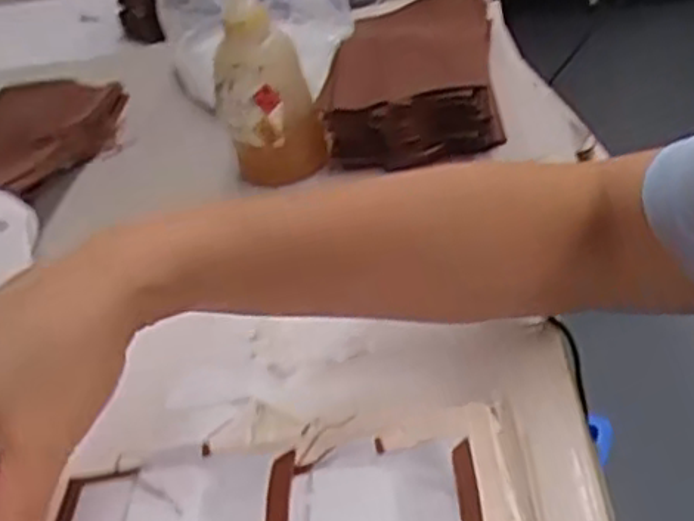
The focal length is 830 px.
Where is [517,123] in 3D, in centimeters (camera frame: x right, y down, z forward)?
(13.1, -10.4, 63.9)

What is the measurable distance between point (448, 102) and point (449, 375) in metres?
0.21

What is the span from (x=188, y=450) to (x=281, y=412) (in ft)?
0.22

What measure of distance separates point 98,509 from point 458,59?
47.0cm

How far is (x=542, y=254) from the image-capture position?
38.4cm

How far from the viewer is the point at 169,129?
69.8cm

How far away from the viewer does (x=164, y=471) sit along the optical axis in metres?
0.37

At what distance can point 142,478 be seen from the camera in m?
0.38

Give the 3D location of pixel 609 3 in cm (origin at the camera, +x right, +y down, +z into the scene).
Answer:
(74.7, -72.4, 238.2)

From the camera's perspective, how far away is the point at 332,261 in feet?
1.20

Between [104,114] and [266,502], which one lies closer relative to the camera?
[266,502]

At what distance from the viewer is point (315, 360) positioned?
0.46m

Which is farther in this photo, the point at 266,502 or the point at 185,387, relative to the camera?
the point at 185,387

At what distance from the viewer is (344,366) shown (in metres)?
0.46

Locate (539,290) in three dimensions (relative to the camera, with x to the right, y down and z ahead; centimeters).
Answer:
(9.3, 1.4, 39.2)

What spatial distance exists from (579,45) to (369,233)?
205.7 cm

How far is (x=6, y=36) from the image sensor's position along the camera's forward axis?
3.439ft

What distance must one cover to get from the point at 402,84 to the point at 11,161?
30.0 cm

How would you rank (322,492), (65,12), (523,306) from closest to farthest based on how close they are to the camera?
(322,492), (523,306), (65,12)

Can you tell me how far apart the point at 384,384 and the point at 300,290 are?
0.10m

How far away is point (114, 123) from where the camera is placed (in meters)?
0.71

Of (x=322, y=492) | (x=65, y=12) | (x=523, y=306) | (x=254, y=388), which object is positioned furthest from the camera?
(x=65, y=12)

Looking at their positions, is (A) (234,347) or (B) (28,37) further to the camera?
(B) (28,37)
